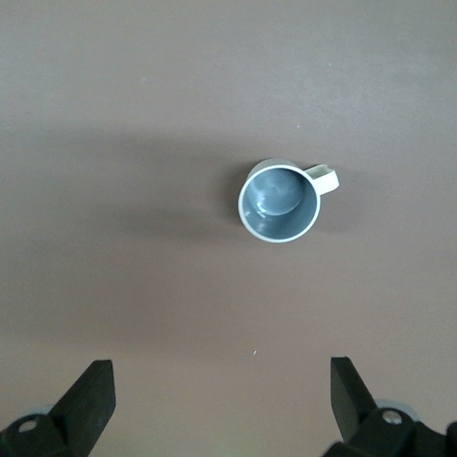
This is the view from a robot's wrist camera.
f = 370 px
Which one's closer to my fingers, the cup @ (278, 205) or the handle @ (325, 178)?
[A] the handle [B] the cup
-> A
